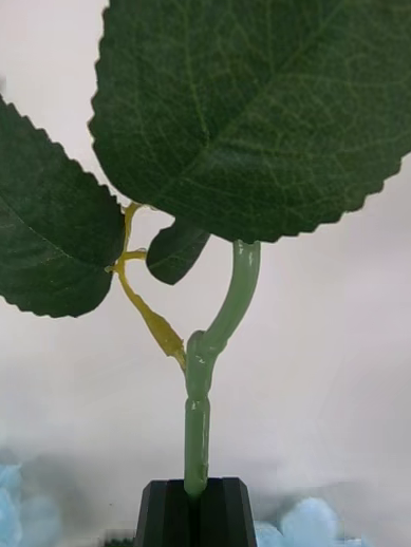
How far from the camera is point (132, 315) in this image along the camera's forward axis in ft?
0.794

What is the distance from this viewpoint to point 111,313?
0.796ft

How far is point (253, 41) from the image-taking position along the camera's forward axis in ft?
0.193

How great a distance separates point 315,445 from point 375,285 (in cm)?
10.1

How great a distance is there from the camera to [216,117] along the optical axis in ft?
0.217

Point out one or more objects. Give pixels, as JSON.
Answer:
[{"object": "pinched stem", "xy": [200, 411]}]

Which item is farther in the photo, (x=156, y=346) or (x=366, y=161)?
(x=156, y=346)

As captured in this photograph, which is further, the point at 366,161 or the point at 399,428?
the point at 399,428

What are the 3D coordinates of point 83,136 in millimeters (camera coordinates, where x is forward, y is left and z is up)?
(225, 66, 75)

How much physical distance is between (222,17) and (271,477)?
256 mm

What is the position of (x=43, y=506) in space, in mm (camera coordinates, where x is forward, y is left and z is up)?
(274, 111, -160)

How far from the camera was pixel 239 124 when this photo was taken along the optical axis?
6.6 centimetres

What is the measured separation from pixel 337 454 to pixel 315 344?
0.232ft

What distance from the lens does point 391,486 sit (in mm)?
247

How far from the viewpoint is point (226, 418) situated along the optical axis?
248 millimetres

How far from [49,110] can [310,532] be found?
284mm

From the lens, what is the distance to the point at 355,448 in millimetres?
244
